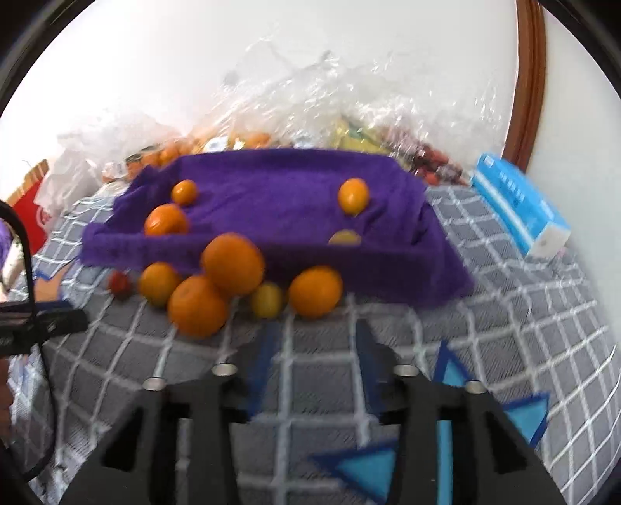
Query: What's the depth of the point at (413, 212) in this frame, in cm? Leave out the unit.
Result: 18.9
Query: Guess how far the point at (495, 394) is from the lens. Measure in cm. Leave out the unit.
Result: 10.5
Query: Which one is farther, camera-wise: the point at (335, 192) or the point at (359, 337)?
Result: point at (335, 192)
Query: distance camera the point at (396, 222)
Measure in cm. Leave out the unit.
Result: 21.7
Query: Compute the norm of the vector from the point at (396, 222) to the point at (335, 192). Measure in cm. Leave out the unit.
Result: 8.6
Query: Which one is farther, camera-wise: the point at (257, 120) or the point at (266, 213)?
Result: point at (257, 120)
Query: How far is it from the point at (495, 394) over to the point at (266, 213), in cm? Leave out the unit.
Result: 25.5
